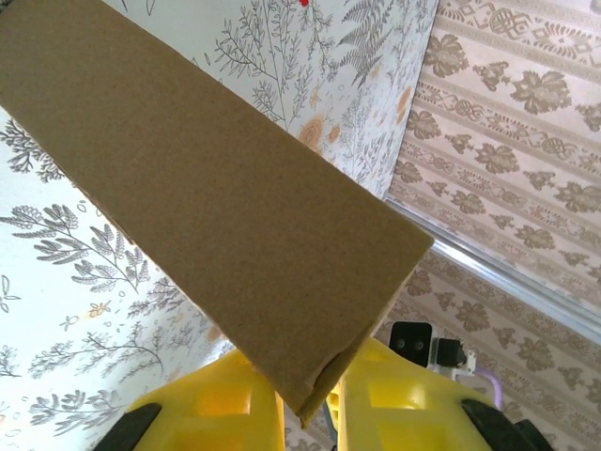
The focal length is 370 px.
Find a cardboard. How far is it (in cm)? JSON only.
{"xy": [286, 253], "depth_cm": 7.7}
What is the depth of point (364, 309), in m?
0.072
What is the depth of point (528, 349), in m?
0.739
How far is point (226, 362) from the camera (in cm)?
7.9
